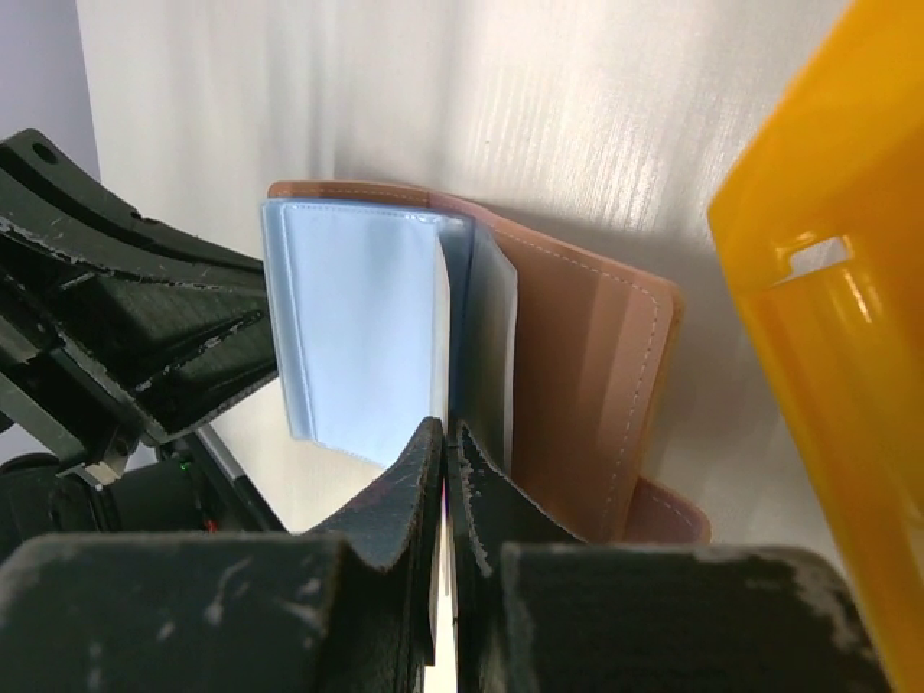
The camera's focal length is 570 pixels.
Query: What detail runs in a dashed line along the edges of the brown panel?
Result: Stitching
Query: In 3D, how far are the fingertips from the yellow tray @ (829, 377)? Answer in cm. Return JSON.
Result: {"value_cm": 9.5}
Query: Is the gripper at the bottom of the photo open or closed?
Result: It is closed or very nearly closed, with its two fingertips almost touching.
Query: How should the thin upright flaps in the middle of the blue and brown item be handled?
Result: Grip them gently near the edge and move them slowly so they don't bend or tear.
